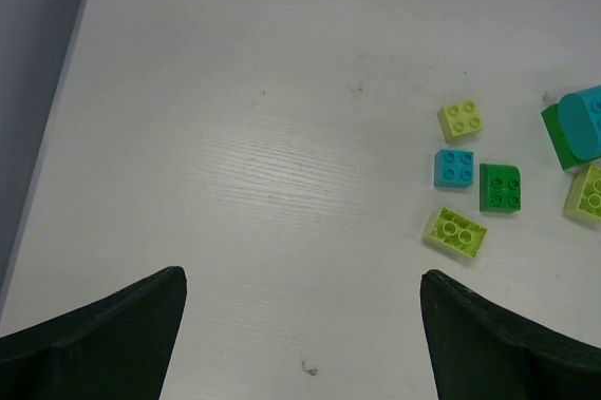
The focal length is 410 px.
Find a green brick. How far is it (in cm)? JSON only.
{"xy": [549, 115], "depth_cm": 39.9}
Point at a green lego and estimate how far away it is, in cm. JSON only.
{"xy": [501, 181], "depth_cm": 37.7}
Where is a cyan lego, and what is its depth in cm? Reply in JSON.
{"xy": [592, 117], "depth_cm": 35.2}
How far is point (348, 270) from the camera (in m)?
0.382
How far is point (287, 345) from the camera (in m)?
0.370
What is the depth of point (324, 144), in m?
0.398
